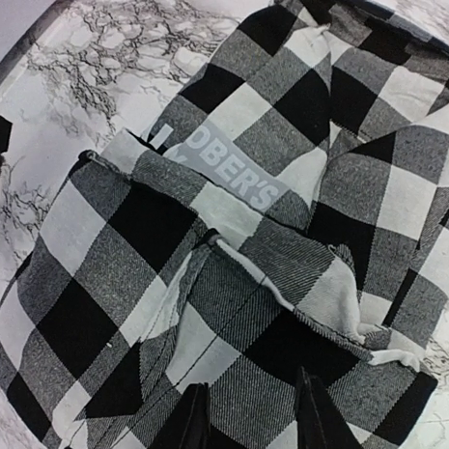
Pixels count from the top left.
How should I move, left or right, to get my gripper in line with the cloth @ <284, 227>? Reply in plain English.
For alignment with the cloth @ <284, 227>, the direction of travel is right.

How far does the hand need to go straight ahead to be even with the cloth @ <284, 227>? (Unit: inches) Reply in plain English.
The gripper's remaining advance to be level with the cloth @ <284, 227> is 3.0 in.

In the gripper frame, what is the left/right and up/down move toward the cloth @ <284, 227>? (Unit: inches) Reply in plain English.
To line the gripper up with the cloth @ <284, 227> in its own frame, it should move 0.8 in to the right and 0.8 in up.

